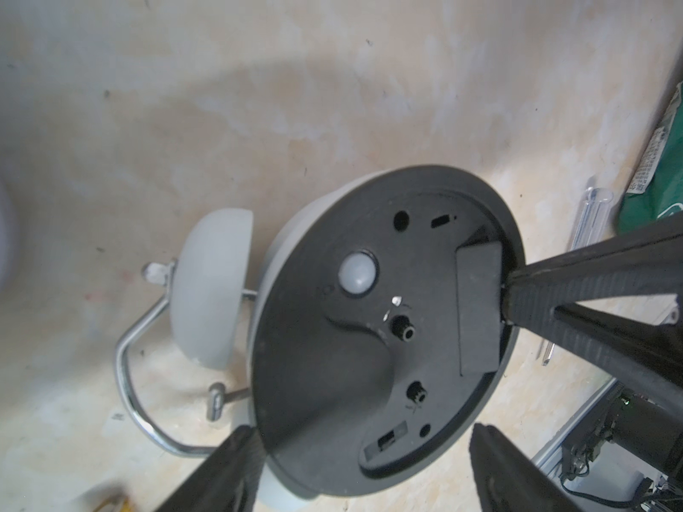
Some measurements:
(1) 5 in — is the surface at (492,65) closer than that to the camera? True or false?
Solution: false
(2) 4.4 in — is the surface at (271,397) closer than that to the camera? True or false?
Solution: true
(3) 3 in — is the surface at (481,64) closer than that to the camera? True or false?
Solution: false
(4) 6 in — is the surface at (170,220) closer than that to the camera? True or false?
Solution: true
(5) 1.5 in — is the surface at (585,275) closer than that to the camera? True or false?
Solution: false
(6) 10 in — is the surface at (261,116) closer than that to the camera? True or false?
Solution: true
